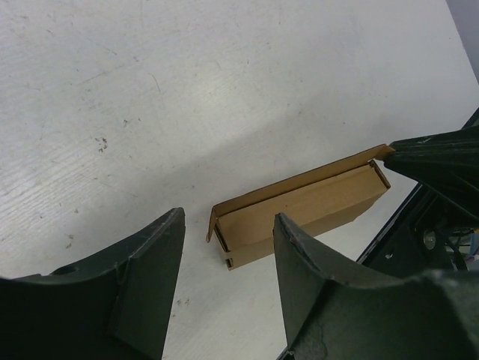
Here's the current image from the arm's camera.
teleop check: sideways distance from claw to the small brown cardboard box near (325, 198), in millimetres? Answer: right 68mm
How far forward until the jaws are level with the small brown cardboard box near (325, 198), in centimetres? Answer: 4.8cm
